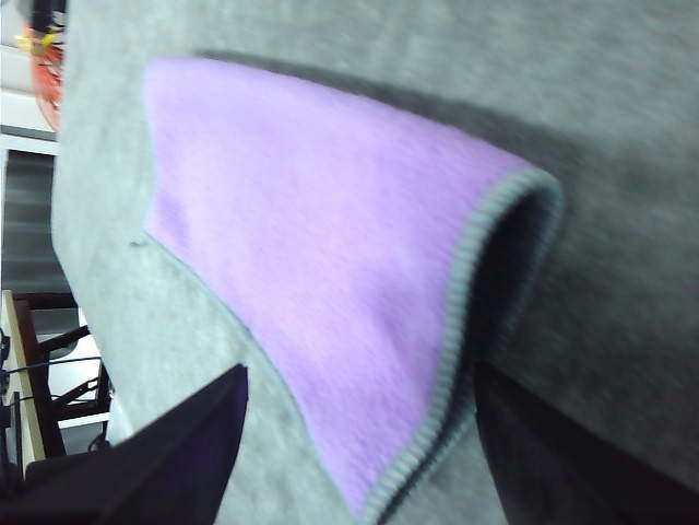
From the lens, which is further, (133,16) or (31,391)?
(31,391)

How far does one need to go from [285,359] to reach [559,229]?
0.113 m

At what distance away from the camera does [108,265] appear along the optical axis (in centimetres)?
42.1

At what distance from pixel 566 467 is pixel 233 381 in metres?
0.071

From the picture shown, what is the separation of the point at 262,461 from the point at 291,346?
2.65 inches

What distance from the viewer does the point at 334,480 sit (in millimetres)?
143

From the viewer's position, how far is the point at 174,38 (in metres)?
0.308

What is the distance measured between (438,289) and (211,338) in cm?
17.7

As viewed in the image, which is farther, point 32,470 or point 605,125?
point 32,470

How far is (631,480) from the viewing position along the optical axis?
2.90 inches

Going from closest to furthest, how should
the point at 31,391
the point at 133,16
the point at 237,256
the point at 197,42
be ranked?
1. the point at 237,256
2. the point at 197,42
3. the point at 133,16
4. the point at 31,391

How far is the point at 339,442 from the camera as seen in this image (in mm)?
148

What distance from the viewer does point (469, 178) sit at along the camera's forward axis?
0.355 feet

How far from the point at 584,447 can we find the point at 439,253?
0.162ft

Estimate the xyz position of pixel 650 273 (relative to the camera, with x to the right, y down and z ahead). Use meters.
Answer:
(0.058, 0.003, 0.099)

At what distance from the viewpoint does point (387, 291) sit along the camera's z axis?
5.64 inches

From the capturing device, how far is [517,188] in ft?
0.331

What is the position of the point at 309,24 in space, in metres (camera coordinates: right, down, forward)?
(-0.019, -0.092, 0.193)

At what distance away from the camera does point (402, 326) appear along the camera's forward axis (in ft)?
0.448

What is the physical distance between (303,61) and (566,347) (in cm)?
14.6

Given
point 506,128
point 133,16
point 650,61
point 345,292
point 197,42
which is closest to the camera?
point 650,61

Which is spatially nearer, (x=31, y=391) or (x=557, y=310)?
(x=557, y=310)

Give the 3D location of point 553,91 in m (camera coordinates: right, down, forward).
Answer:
(0.045, -0.039, 0.115)
